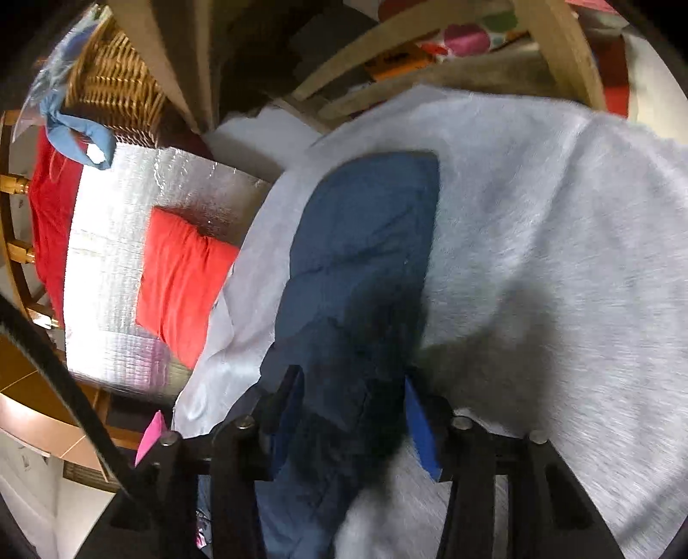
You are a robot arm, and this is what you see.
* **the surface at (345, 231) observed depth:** 0.158 m
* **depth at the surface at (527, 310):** 0.083 m
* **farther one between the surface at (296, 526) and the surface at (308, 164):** the surface at (308, 164)
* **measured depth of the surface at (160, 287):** 0.611 m
